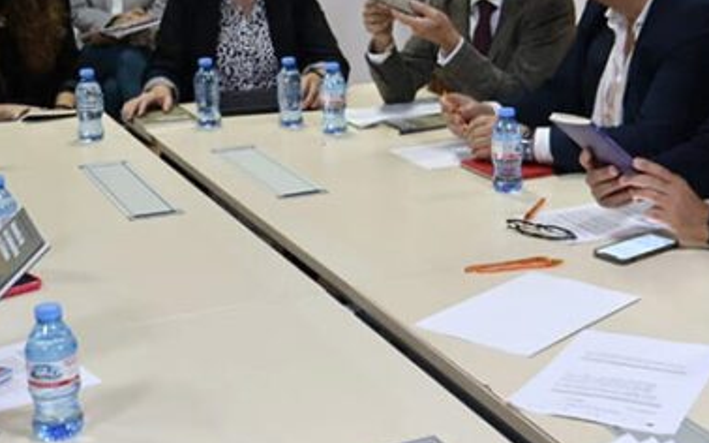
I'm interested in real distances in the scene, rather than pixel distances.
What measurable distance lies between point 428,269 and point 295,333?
1.21 ft

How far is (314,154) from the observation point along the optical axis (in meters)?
3.10

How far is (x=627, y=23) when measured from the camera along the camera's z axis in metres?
2.98

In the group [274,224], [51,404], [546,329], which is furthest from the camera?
[274,224]

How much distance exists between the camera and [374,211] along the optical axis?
2.56 m

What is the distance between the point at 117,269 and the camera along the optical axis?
2.26 m

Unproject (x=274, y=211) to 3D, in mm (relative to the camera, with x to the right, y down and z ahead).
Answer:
(-174, -23, 2591)

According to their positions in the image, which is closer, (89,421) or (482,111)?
(89,421)

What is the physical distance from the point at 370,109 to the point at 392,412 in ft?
6.85

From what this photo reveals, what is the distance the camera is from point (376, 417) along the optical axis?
5.26 ft

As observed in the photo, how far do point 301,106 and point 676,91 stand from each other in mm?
1223

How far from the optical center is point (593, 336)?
6.04ft

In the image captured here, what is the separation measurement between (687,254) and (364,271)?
60 cm

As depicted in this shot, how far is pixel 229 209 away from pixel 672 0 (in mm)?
1150

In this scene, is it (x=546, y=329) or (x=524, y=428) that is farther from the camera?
(x=546, y=329)

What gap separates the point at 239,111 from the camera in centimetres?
373

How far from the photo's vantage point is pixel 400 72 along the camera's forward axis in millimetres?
3610

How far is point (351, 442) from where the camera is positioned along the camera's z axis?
154 centimetres

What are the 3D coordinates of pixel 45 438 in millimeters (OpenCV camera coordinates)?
(-404, 283, 1572)

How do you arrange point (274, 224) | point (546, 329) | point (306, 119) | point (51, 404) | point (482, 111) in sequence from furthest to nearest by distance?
point (306, 119)
point (482, 111)
point (274, 224)
point (546, 329)
point (51, 404)

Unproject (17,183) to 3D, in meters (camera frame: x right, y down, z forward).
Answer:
(-0.83, -0.10, 2.92)

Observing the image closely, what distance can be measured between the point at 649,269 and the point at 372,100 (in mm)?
1815
